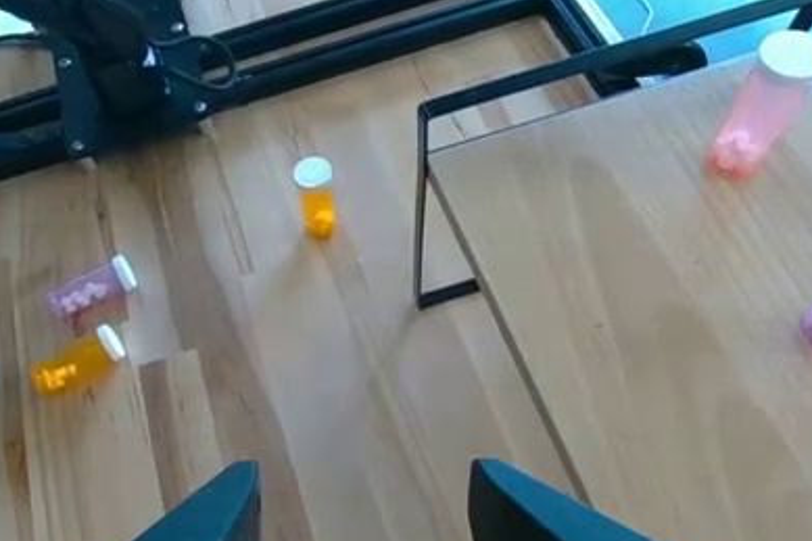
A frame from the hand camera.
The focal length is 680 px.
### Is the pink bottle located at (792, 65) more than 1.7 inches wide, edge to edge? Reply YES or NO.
NO

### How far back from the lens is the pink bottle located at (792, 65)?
10.6 inches

